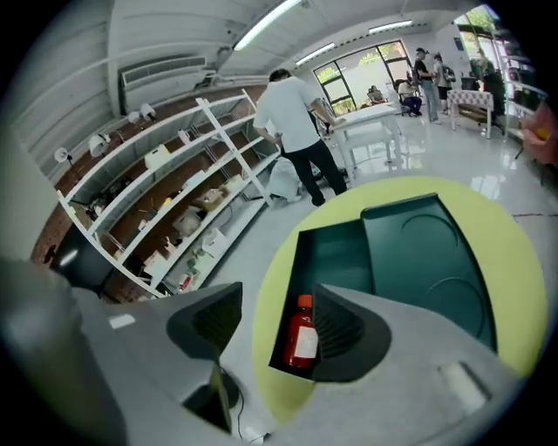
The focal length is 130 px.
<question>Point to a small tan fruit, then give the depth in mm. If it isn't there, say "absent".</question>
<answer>absent</answer>
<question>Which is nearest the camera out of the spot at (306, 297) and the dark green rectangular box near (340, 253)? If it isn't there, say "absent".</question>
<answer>Pretty sure it's the spot at (306, 297).</answer>
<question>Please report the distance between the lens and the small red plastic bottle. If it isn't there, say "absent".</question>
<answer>Roughly 141 mm.</answer>
